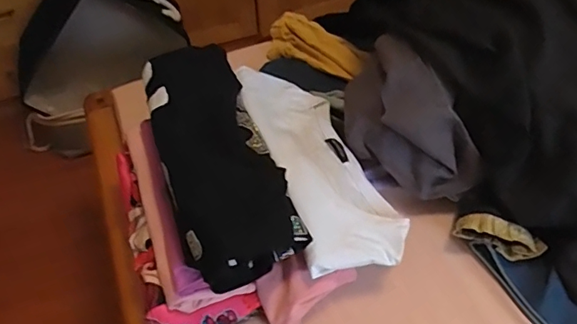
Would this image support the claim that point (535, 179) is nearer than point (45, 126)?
Yes

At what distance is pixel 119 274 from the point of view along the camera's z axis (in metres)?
0.722

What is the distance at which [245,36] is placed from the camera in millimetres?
1682

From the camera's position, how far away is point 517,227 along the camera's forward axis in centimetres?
67.5

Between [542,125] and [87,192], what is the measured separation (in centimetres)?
127.8

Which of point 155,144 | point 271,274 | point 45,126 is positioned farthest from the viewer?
point 45,126

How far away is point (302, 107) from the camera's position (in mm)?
796

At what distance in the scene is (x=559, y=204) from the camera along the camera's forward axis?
62.0 centimetres

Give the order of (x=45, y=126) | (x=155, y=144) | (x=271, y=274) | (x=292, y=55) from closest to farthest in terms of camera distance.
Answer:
(x=271, y=274) < (x=155, y=144) < (x=292, y=55) < (x=45, y=126)

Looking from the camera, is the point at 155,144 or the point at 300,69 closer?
the point at 155,144

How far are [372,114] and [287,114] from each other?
130 millimetres

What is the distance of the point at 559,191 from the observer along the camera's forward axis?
24.31 inches

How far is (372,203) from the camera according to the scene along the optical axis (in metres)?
0.655

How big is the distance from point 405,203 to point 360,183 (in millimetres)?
136

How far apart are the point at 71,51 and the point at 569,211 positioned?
1130 mm

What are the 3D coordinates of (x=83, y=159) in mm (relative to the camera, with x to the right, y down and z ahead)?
(-602, -6, 1472)

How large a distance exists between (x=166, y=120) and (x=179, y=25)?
71.8cm

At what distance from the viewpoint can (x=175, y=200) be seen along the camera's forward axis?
0.591 metres

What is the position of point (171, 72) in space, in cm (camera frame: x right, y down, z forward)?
(-15.7, -12.0, 67.0)

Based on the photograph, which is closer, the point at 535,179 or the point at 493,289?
the point at 535,179

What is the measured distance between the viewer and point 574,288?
2.041 ft

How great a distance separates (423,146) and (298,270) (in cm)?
25.4

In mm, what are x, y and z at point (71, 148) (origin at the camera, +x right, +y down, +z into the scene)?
(-626, -39, 1446)
